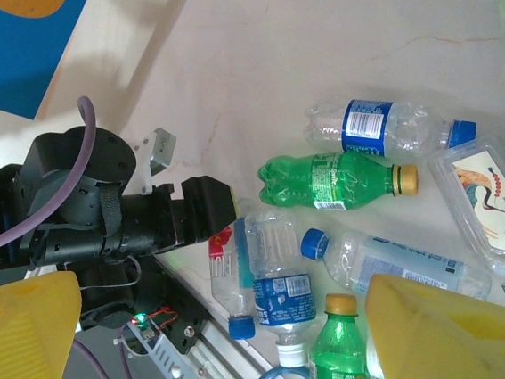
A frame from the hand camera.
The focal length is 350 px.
If the gripper moved sideways into the green bottle at column 346, row 180, which side of the gripper, right or left, would lead into the contact, as the camera sees it?
right
With respect to the green bottle at column 346, row 180, does a rightward slide of the gripper in the camera image move it away from it or toward it?
toward it
